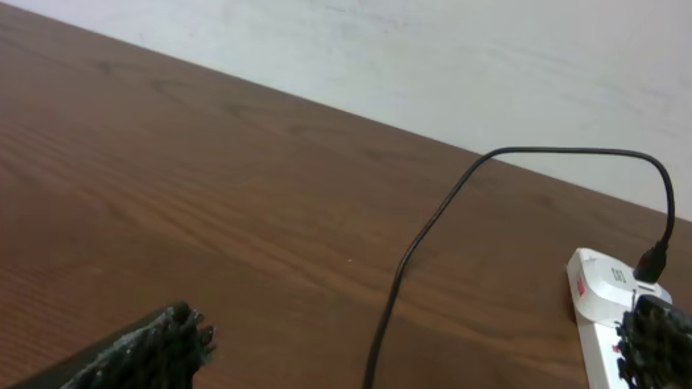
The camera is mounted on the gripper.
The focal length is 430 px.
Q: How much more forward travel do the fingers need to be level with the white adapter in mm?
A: 188
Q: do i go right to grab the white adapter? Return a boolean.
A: true
